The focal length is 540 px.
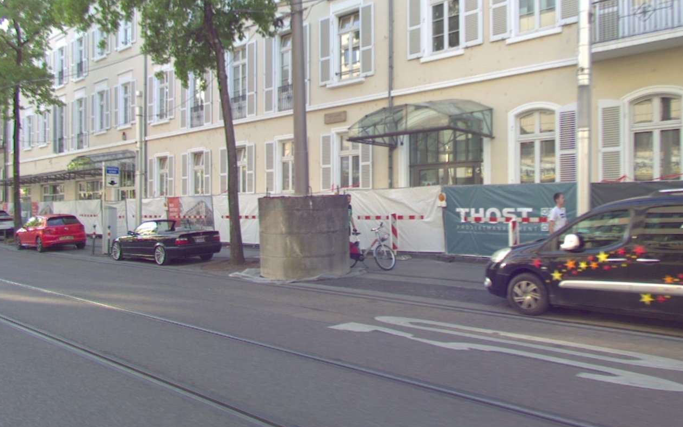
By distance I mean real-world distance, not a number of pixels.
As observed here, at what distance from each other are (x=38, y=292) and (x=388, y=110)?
10.6 m

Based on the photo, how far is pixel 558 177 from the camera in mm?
13143

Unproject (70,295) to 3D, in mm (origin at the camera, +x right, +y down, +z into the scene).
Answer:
(-4914, 1440, 9894)

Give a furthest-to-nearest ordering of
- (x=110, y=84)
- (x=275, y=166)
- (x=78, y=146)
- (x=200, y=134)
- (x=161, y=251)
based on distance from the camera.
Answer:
(x=78, y=146)
(x=110, y=84)
(x=200, y=134)
(x=275, y=166)
(x=161, y=251)

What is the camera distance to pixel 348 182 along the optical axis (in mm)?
17905

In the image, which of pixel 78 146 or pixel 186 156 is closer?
pixel 186 156

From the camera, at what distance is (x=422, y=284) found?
37.5ft

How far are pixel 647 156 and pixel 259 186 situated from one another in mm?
13213

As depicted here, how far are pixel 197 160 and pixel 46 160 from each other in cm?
1679

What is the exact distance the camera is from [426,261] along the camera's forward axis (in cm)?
1479

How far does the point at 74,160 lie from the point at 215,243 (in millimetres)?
20716

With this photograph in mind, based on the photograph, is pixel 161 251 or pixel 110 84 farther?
pixel 110 84

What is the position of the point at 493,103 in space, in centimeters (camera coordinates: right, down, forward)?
(403, -284, 1427)

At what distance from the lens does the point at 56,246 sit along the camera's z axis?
70.2ft

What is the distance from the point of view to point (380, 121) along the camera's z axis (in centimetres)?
1500

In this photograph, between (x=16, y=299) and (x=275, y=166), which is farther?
(x=275, y=166)

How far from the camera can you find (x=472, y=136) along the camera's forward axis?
15.0m

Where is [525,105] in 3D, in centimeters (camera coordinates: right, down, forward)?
(469, -265, 1371)

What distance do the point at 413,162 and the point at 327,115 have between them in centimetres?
375

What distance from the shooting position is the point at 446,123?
12.8 m

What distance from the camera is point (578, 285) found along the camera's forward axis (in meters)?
7.57

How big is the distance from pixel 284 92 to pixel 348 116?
3651 millimetres

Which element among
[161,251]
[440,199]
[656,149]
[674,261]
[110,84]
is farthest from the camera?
[110,84]
